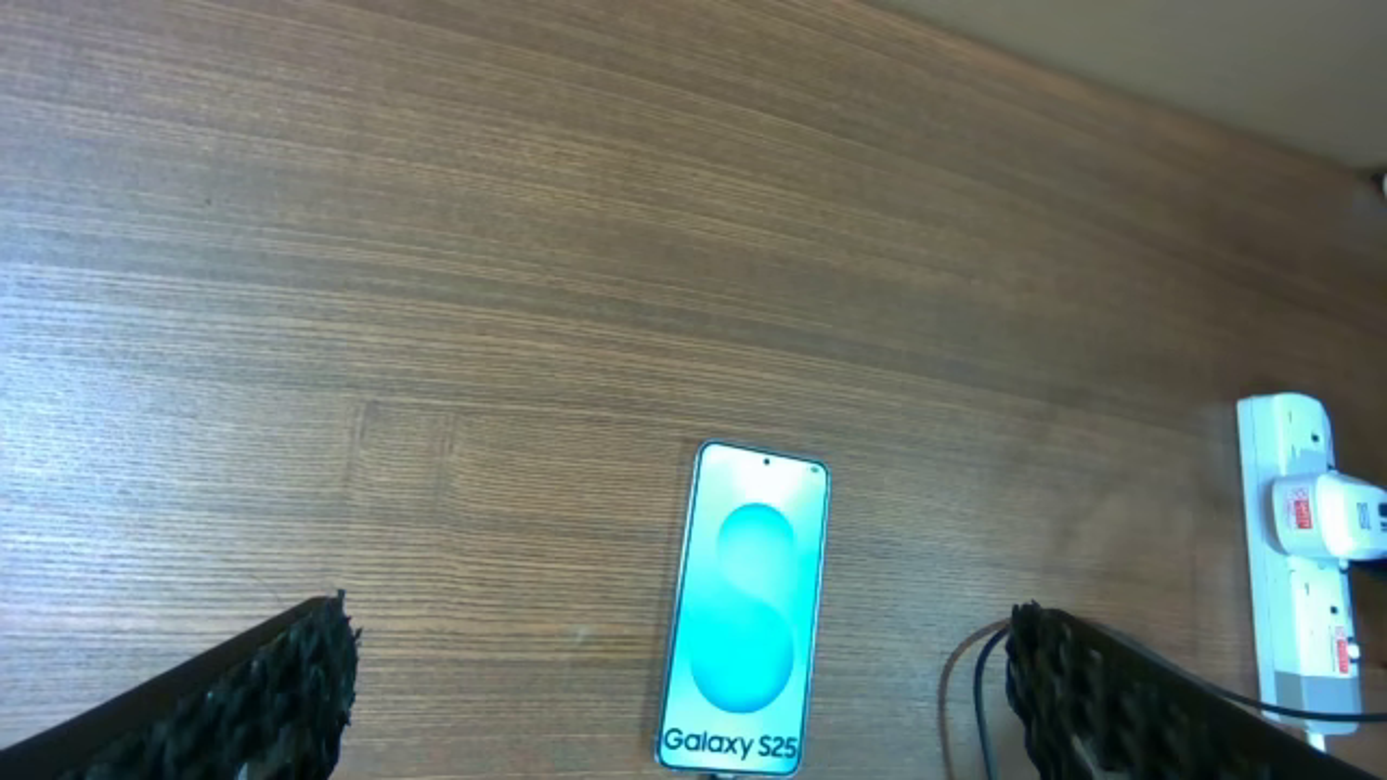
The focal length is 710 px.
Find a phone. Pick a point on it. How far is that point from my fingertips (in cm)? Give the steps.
Where the fingertips would meet: pixel (687, 640), depth ~ 9.5 cm
Phone: pixel (733, 713), depth ~ 31.5 cm
Ahead = object depth - fingertip depth = 31.5 - 9.5 = 22.0 cm
Right of the fingertips ~ 1.8 cm
Down from the fingertips ~ 11.1 cm
Straight-line distance = sqrt(ahead**2 + right**2 + down**2) = sqrt(22.0**2 + 1.8**2 + 11.1**2) = 24.7 cm
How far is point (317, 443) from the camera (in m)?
0.291
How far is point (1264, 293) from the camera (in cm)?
50.5
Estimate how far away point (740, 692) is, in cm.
31.8
